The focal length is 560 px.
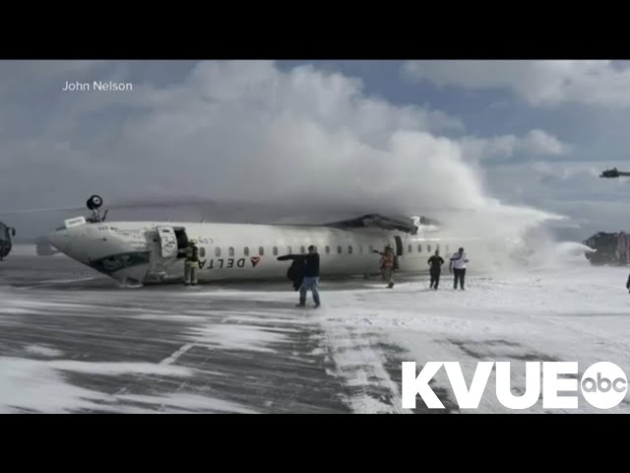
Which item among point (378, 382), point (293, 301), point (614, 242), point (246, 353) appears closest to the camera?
point (378, 382)

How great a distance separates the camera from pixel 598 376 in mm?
8062

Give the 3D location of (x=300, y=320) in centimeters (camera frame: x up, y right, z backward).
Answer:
(-197, -33, -1318)

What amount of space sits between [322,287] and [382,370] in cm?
1430

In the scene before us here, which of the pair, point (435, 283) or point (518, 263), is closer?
point (435, 283)

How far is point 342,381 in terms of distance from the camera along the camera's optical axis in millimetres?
7762

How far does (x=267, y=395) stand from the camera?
7.20 m

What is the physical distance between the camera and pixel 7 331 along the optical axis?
37.6 ft

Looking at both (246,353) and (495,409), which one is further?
(246,353)

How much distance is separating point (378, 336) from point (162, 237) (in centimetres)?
1269

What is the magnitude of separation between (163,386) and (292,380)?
5.70 ft

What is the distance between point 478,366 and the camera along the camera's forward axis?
343 inches

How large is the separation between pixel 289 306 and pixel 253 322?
9.68 feet

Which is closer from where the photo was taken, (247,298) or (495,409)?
(495,409)

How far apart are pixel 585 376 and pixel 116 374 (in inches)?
263

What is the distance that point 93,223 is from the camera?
2100 centimetres

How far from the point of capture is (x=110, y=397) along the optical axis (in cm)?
698

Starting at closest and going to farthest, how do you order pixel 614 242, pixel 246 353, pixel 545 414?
pixel 545 414 → pixel 246 353 → pixel 614 242

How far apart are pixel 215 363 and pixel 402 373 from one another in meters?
2.90

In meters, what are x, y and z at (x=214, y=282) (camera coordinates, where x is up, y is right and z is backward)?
(-1.93, -4.26, -23.73)

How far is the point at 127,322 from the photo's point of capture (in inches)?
504

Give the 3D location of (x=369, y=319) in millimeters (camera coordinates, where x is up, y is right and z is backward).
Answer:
(-1951, 1282, -13188)

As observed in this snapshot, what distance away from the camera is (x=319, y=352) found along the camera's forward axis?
9.66m
